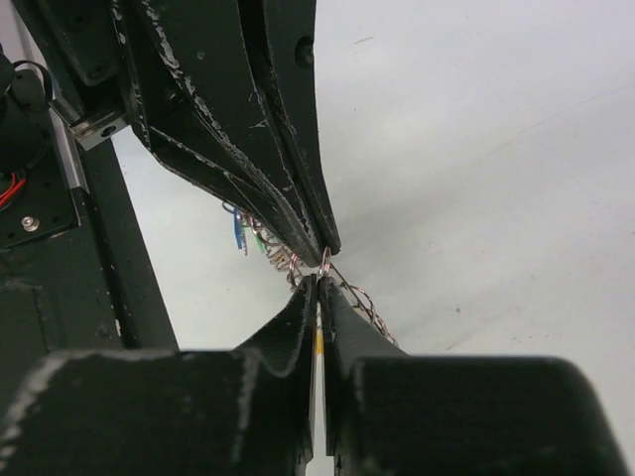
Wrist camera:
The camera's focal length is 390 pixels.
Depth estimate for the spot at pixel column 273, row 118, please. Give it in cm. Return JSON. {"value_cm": 13.1}
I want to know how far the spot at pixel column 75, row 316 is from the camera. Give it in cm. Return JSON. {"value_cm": 33.9}
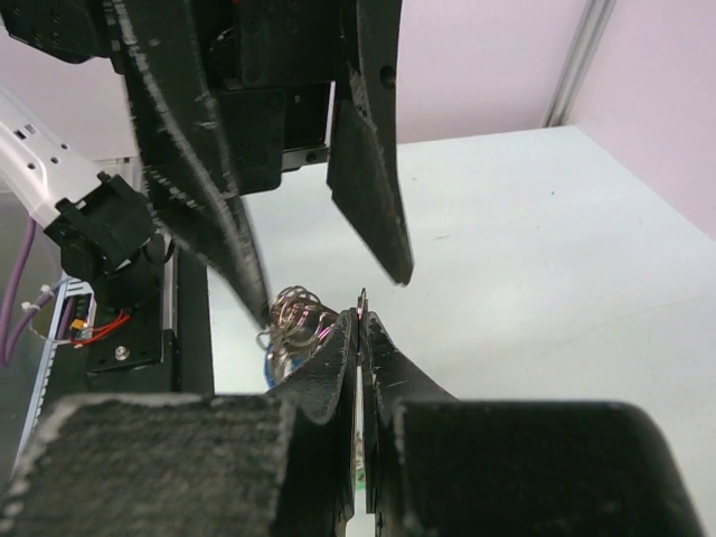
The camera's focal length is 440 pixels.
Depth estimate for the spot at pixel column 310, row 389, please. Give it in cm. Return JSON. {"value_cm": 8.2}
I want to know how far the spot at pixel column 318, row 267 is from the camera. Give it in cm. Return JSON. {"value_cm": 56.2}
